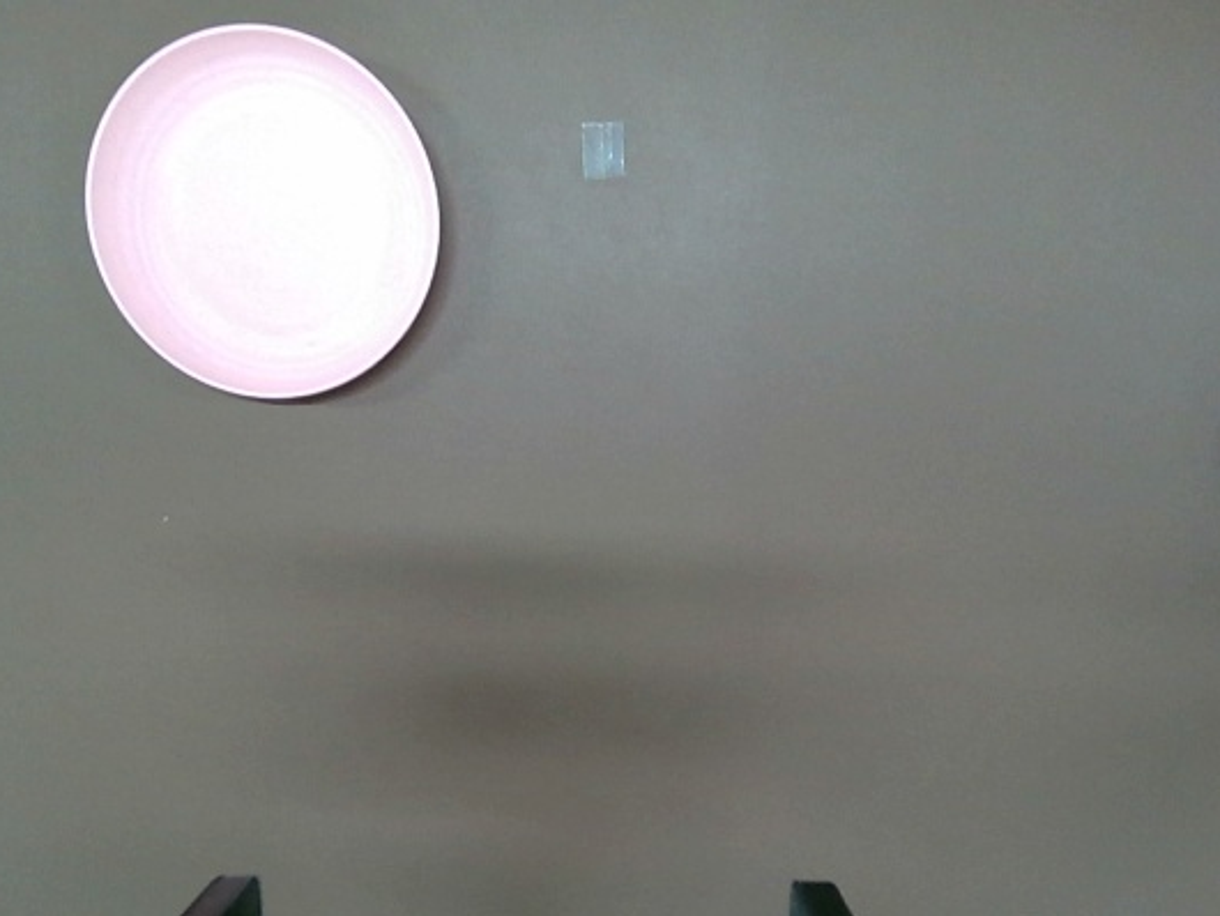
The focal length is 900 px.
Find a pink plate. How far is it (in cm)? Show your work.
Pixel: (263, 205)
Edges: (86, 211), (438, 211)
Apparent size = 438 - 86 = 352 px
Real size: about 19.5 cm
Depth = focal length * real size / apparent size = 900 * 19.5 / 352 = 49.9 cm
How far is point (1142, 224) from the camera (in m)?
0.51
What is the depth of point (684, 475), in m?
0.55
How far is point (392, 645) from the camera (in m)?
0.58
